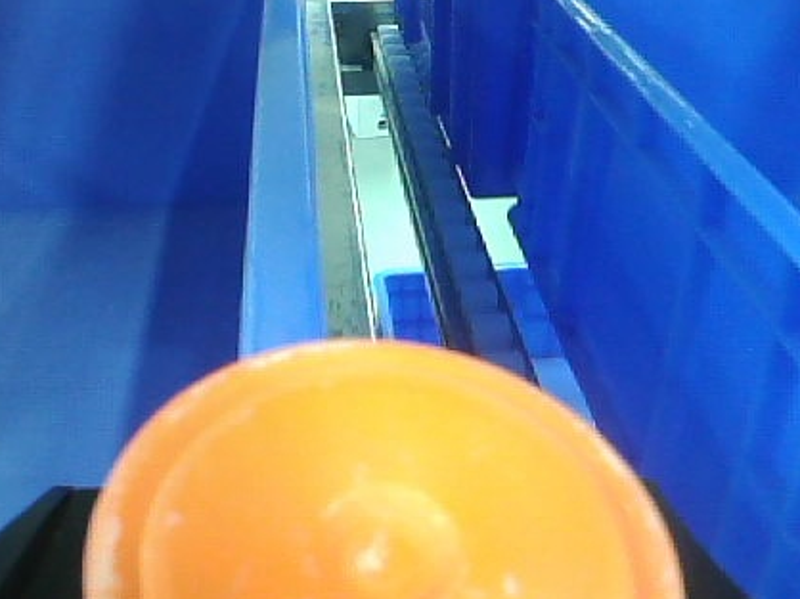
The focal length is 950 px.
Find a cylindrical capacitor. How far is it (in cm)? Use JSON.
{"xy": [387, 555], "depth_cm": 7.7}
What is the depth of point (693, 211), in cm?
32.3
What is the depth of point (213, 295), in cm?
52.8
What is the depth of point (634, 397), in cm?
39.9
